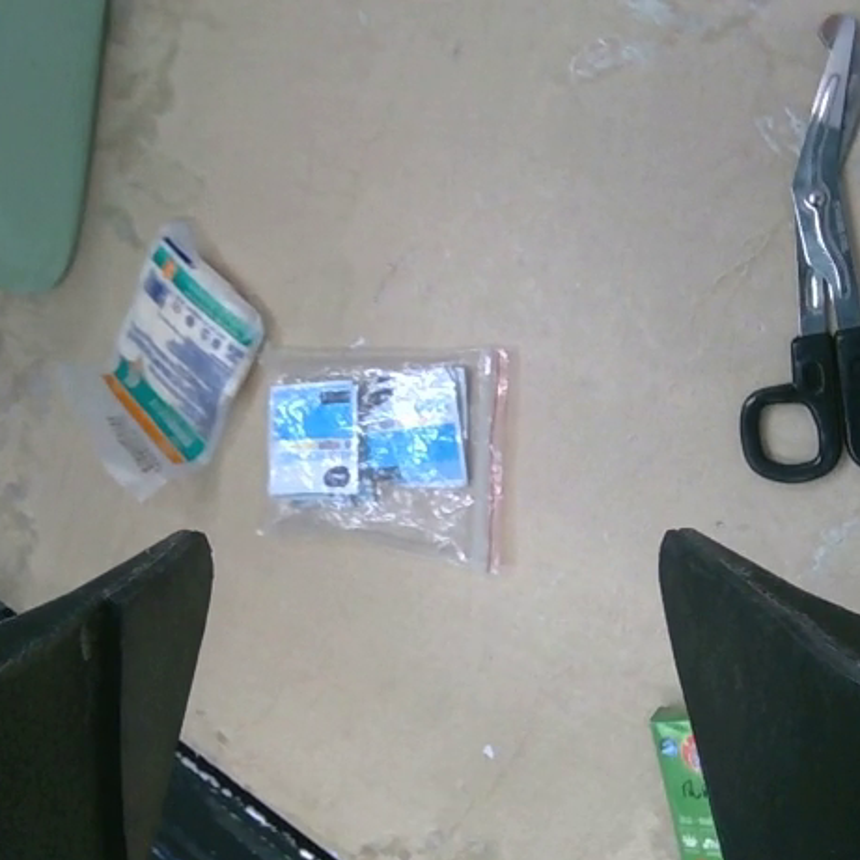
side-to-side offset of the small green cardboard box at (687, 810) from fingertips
The side offset from the fingertips to the small green cardboard box works out to 87 mm to the right.
